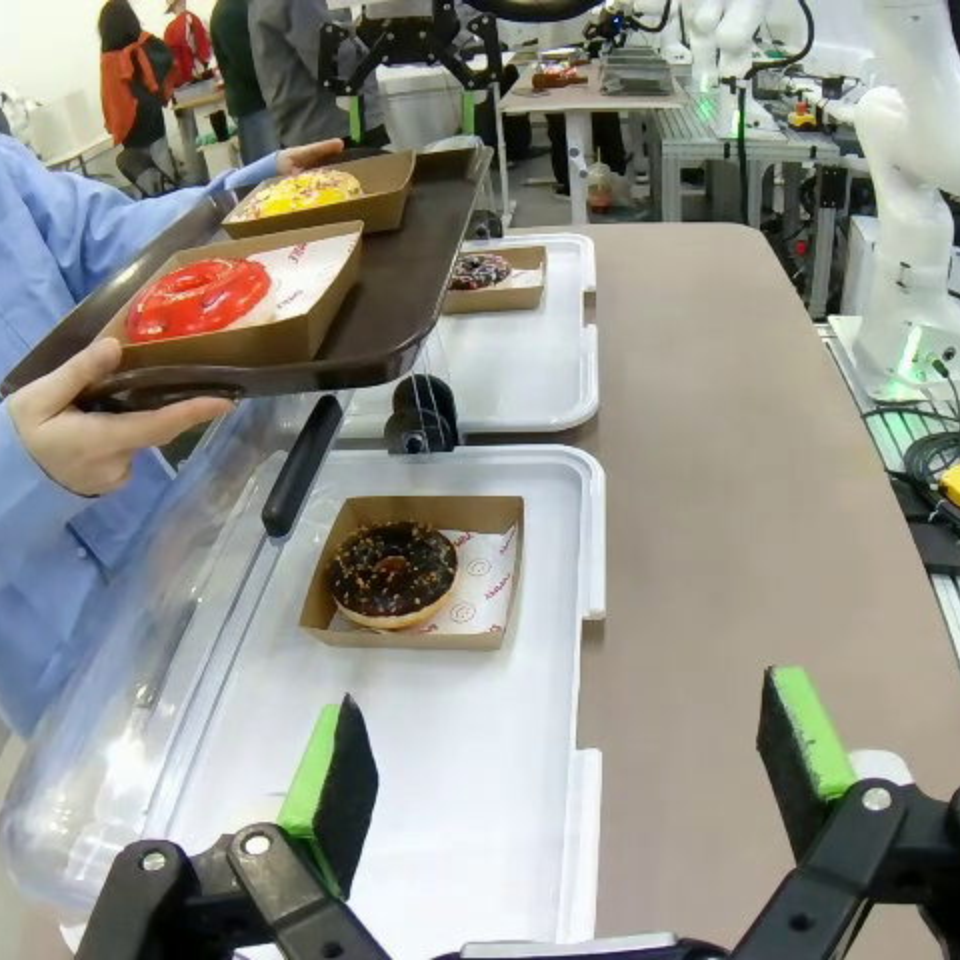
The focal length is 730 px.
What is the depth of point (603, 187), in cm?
262.2
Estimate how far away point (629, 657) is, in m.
0.465
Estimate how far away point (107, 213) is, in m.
0.601
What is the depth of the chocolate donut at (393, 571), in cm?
51.9
